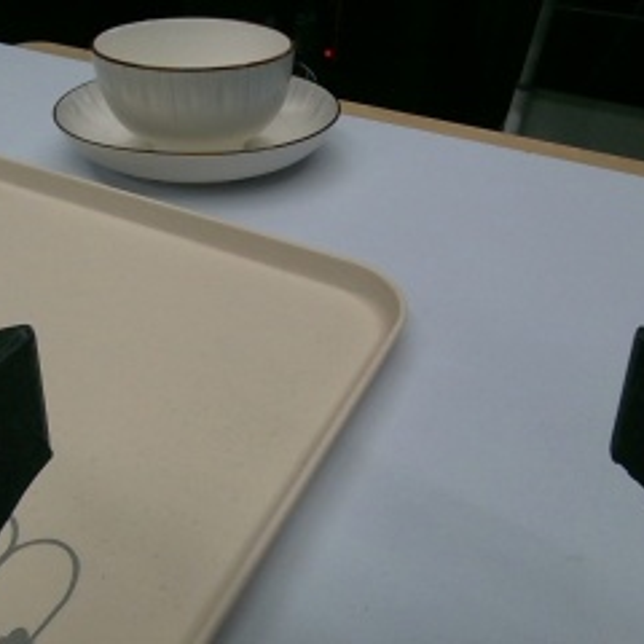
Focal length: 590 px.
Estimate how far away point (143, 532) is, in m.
0.163
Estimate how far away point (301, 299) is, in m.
0.251
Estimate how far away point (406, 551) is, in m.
0.163
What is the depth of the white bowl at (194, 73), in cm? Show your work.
Physical size ~ 10.1 cm
Opposite edges: (100, 84), (288, 84)
Size in the image = 288 - 100 = 188 px
Depth = focal length * physical size / size in the image = 590 * 10.1 / 188 = 31.7 cm
